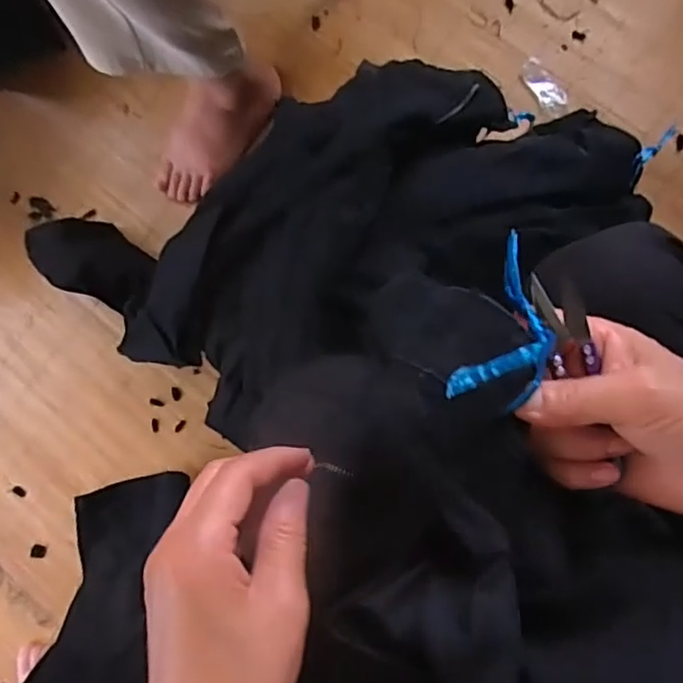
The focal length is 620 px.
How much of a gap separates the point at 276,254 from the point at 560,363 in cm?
47.1

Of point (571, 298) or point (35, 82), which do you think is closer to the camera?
point (571, 298)

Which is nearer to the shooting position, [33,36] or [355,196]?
[355,196]

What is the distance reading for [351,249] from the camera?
0.668 m

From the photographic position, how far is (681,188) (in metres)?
0.784

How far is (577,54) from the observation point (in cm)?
84.6

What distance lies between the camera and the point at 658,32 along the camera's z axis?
823 millimetres

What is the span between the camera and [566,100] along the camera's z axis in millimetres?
826

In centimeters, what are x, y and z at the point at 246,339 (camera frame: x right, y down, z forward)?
(-10.7, 0.1, 72.6)

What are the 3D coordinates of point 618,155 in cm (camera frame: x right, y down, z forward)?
(32.4, -21.5, 71.9)

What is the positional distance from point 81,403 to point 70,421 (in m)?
0.031

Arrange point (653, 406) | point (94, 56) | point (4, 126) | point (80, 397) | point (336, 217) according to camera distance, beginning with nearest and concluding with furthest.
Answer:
point (653, 406), point (336, 217), point (94, 56), point (80, 397), point (4, 126)

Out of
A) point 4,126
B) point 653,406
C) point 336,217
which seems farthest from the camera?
point 4,126

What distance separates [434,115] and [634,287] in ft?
1.414

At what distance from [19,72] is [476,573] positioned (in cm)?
106.7

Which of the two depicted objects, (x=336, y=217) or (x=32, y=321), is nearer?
(x=336, y=217)

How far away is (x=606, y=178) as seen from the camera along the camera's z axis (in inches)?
27.69

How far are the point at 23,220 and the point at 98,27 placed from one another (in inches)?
13.48

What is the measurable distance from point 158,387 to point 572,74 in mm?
714

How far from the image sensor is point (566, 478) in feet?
0.865

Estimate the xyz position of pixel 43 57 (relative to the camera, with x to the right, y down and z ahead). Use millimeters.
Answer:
(-437, -414, 1001)

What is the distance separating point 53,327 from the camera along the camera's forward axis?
3.168 feet

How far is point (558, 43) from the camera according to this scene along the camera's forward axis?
853mm
